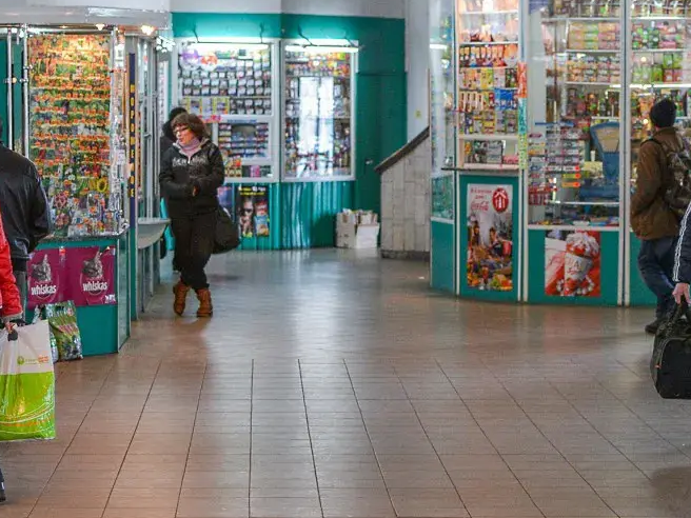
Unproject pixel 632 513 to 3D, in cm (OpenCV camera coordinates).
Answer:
(109, 97, 655)

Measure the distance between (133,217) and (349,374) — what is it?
235cm

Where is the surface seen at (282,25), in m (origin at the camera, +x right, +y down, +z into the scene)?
(-0.72, -2.68, 19.61)

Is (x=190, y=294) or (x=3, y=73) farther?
(x=190, y=294)

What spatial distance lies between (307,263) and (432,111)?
12.0 ft

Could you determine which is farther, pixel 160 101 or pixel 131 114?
pixel 160 101

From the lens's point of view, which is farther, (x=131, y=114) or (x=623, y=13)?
(x=623, y=13)

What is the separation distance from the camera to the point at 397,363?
10550mm

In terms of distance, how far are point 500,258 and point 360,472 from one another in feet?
22.4

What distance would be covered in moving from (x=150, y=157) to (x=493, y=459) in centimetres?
782

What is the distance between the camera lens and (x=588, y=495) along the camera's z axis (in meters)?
6.87

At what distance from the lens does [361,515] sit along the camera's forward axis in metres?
6.49

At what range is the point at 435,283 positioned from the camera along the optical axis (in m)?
15.1

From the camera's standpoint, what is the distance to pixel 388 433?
27.0 ft

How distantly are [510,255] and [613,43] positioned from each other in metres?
1.86

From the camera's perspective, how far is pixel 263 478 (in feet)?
23.5

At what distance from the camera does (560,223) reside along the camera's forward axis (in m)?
13.7

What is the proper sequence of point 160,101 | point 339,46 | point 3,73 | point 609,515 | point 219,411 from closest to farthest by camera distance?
point 609,515, point 219,411, point 3,73, point 160,101, point 339,46

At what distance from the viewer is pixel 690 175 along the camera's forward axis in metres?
11.6

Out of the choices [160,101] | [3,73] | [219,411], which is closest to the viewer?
[219,411]

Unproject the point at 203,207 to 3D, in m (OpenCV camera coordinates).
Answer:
(-1.08, -0.39, 13.01)

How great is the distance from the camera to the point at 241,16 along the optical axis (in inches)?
764

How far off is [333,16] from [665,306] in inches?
363
